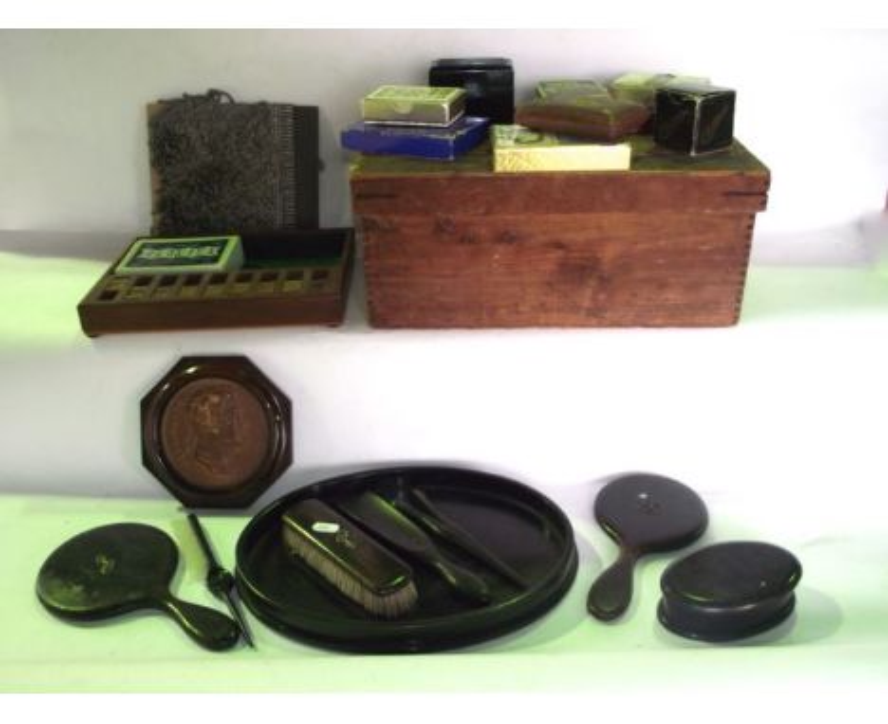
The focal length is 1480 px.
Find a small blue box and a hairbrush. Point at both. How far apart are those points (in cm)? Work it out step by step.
Small blue box: pixel (416, 139), depth ≈ 126.3 cm
Hairbrush: pixel (412, 543), depth ≈ 119.9 cm
Offset in the image plane ≈ 33.8 cm
Depth offset = 126.3 - 119.9 = 6.4 cm
Straight-line distance = √(offset in the image plane² + depth offset²) = √(33.8² + 6.4²) = 34.4 cm
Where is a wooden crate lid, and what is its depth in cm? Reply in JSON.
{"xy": [562, 186], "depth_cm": 123.5}
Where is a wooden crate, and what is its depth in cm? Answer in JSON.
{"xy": [556, 239], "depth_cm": 126.0}
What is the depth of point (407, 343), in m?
1.284
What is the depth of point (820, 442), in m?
1.294
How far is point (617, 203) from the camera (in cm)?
124.0
